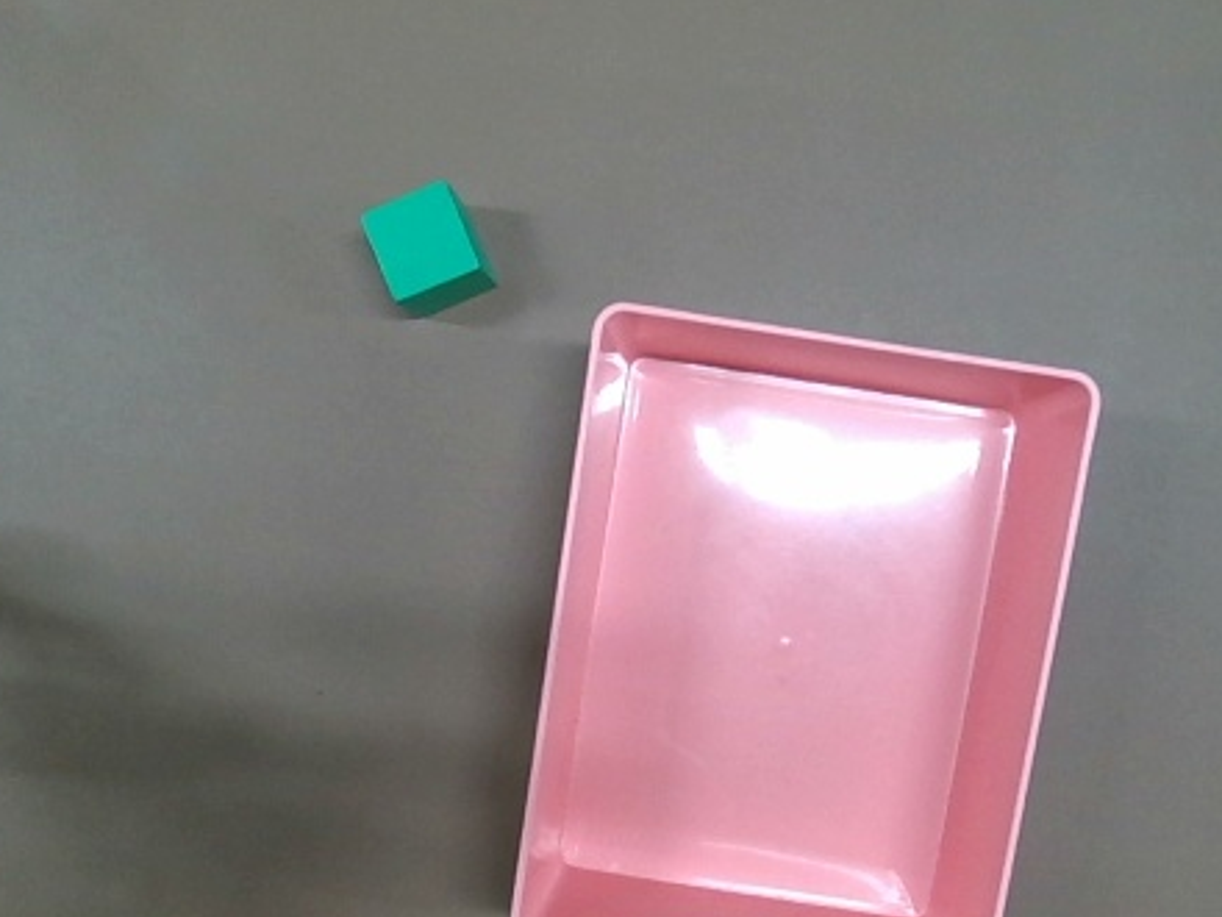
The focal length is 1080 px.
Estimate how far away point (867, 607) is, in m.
0.612
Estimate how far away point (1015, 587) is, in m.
0.567
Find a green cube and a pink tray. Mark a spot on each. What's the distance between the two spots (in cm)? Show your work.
Green cube: at (431, 257), depth ≈ 55.6 cm
Pink tray: at (820, 529), depth ≈ 60.9 cm
Offset in the image plane ≈ 25.0 cm
Depth offset = 60.9 - 55.6 = 5.3 cm
Straight-line distance = √(offset in the image plane² + depth offset²) = √(25.0² + 5.3²) = 25.6 cm
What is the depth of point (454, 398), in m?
0.610
